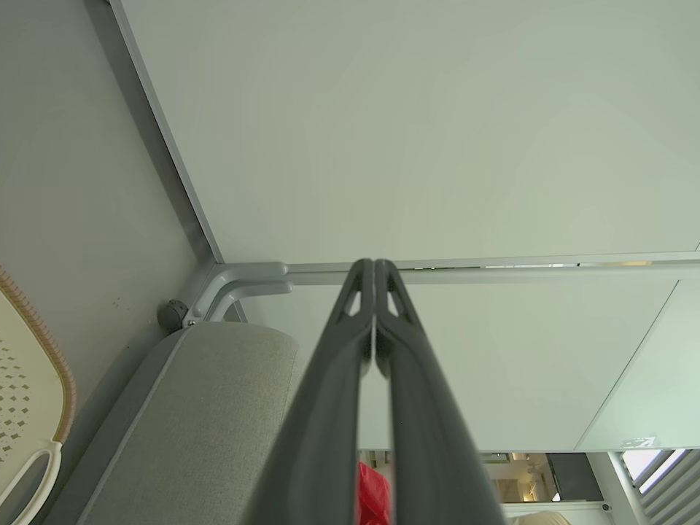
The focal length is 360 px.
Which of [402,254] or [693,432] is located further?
[693,432]

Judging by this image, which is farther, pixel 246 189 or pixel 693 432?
pixel 693 432

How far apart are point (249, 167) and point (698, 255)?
102.3cm

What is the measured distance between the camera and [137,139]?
2.391ft

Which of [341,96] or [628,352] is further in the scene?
[628,352]

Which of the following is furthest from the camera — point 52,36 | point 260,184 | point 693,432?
point 693,432

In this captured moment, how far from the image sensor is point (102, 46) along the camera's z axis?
0.630 meters

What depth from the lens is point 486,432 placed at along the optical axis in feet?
4.349

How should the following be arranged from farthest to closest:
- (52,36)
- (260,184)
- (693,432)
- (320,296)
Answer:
(693,432), (320,296), (260,184), (52,36)

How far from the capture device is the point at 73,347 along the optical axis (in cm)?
58.2

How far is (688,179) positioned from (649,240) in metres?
0.155

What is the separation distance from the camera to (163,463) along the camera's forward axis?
499 mm

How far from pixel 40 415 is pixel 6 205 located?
0.941 feet

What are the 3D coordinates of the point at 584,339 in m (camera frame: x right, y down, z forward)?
(0.666, 0.218, 0.986)

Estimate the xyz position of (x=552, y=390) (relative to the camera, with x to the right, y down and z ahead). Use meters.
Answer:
(0.662, 0.418, 1.146)

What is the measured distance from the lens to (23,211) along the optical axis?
500 mm

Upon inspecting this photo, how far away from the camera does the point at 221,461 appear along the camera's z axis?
0.504 metres

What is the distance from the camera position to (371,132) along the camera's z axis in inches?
26.33

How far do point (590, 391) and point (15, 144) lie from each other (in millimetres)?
1527

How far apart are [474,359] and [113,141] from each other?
104.9 cm

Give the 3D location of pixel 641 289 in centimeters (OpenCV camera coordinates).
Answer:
(73.3, 6.9, 85.8)

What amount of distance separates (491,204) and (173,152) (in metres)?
0.668

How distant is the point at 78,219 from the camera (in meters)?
0.592
